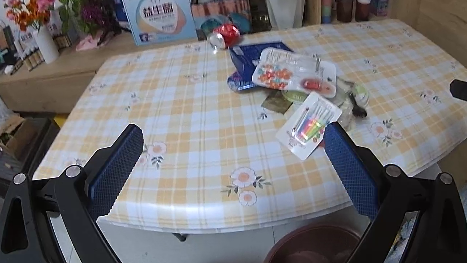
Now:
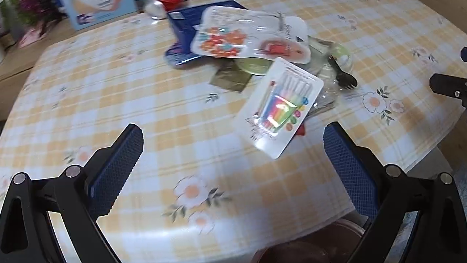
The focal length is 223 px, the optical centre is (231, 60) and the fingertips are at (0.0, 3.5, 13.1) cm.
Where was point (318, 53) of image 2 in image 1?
[341, 91]
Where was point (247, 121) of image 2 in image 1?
[287, 133]
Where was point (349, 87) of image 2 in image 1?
[361, 117]
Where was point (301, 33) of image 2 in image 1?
[331, 74]
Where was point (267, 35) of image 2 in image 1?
[306, 74]
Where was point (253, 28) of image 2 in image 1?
[297, 68]
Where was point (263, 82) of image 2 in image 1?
[300, 108]
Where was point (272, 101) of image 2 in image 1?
[305, 121]
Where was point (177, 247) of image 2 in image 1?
[227, 215]
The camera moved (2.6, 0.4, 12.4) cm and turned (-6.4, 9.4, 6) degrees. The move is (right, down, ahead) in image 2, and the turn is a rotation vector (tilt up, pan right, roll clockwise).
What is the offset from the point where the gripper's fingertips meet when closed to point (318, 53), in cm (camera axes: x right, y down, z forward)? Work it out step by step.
In image 1: (341, 91)
Lens distortion: too large to triangulate
Depth ~ 32.5 cm
Right of the camera ~ 13.3 cm
Down from the camera ~ -1.0 cm
Offset = (right, down, depth) - fingertips = (13.3, -1.0, 32.5) - (0.0, 3.5, 13.1) = (13.3, -4.5, 19.4) cm
Would the fingertips close on that exact spot? no
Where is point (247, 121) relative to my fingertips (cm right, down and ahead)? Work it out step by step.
In image 1: (287, 133)
Lens distortion: too large to triangulate
Depth ~ 25.8 cm
Right of the camera ~ 2.0 cm
Down from the camera ~ 7.3 cm
Offset = (right, down, depth) - fingertips = (2.0, 7.3, 25.8) - (0.0, 3.5, 13.1) = (2.0, 3.8, 12.7) cm
Would the fingertips close on that exact spot? no
